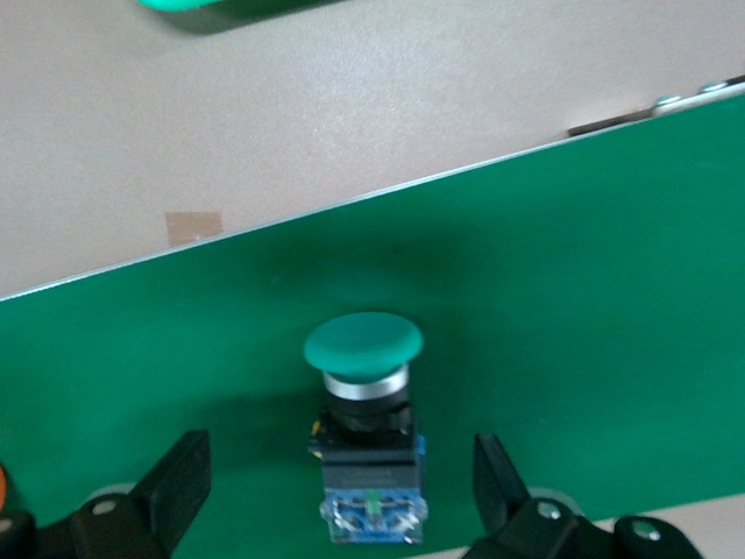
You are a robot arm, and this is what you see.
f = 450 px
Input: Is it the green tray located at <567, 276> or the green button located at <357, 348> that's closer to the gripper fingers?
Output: the green button
